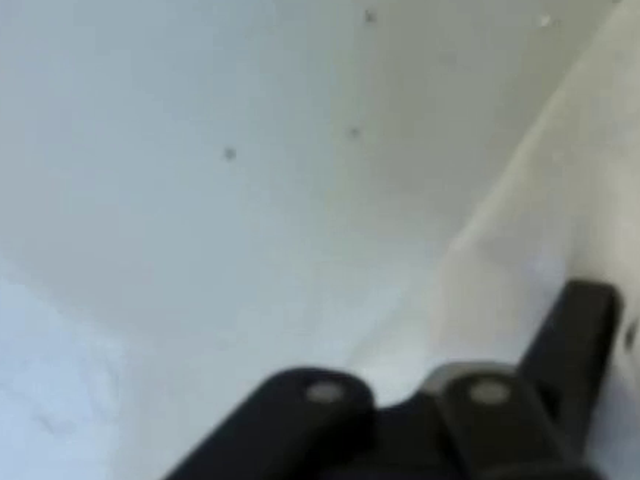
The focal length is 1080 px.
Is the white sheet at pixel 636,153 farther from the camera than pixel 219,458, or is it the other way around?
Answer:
The white sheet at pixel 636,153.
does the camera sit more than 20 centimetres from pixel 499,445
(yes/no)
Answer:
No.
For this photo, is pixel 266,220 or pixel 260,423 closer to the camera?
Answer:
Pixel 260,423.
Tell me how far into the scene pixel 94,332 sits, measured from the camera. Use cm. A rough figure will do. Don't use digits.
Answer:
Sixteen centimetres.
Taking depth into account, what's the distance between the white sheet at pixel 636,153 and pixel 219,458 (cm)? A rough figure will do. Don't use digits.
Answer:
Seven centimetres.
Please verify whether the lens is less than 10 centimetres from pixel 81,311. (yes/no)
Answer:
No.
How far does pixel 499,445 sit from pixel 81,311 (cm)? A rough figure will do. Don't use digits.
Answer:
Seven centimetres.
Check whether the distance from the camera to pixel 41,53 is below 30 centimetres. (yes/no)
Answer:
Yes.
